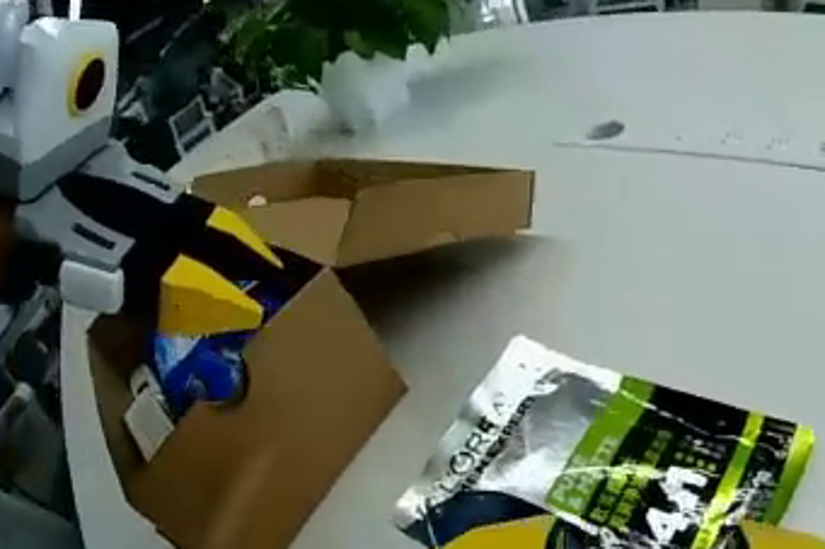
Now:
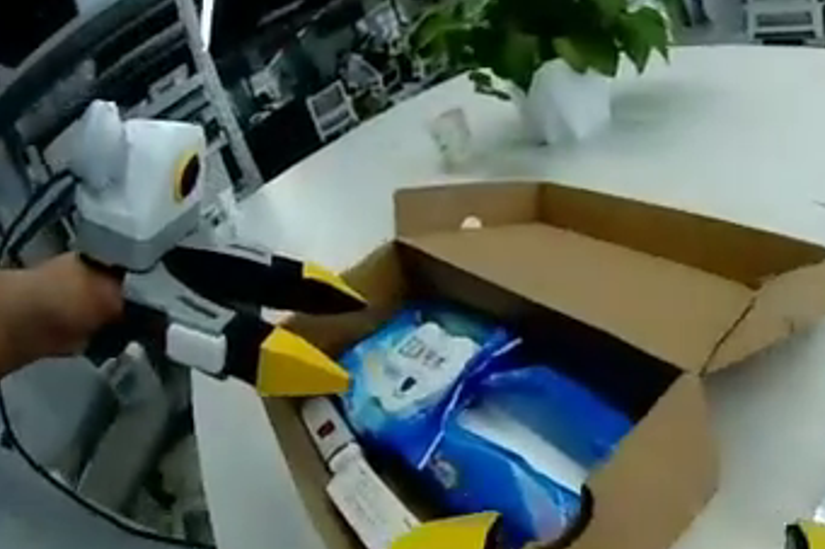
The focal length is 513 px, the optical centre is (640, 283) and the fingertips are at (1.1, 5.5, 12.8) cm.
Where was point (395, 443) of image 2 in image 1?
[175, 374]
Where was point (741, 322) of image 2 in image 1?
[352, 221]
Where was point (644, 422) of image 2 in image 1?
[287, 307]
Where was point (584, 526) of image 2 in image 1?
[246, 394]
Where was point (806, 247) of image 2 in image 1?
[484, 170]
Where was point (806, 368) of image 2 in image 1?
[500, 279]
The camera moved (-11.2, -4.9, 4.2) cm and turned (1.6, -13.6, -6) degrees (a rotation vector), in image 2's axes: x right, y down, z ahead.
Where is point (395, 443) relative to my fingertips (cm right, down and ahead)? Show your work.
In image 1: (175, 374)
Lens distortion: significant, but it mostly cancels in the depth
With the camera's turn undone = (175, 374) rotated by (-1.6, 13.6, 6) degrees = (353, 337)
Disparity in y = 337 - 443 = -106 px
Pixels from centre = 337 - 283 = 54 px
Depth = (focal length * move down - pixels from centre * move ahead) / disparity = (513 * (-4.9) - 54 * 4.2) / (-106) = (-2513.7 - 226.8) / (-106) = -2740.5 / (-106) = 25.9 cm
Right of the camera: about -14.1 cm
Down from the camera: about 9.1 cm
Offset = (right, down, depth) - fingertips = (-14.1, 9.1, 25.9) - (1.1, 5.5, 12.8) = (-15.2, 3.6, 13.1) cm
Would the fingertips close on that exact spot? no
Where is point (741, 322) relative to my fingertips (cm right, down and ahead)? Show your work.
In image 1: (352, 221)
Lens distortion: too large to triangulate
Depth by eye: about 19.7 cm
Right of the camera = (x - centre x) * depth / focal length = (741 - 640) * 19.7 / 513 = 3.9 cm
Down from the camera = (y - centre y) * depth / focal length = (322 - 283) * 19.7 / 513 = 1.5 cm
Offset = (right, down, depth) - fingertips = (3.9, 1.5, 19.7) - (1.1, 5.5, 12.8) = (2.8, -4.0, 6.9) cm
Would the fingertips close on that exact spot? no
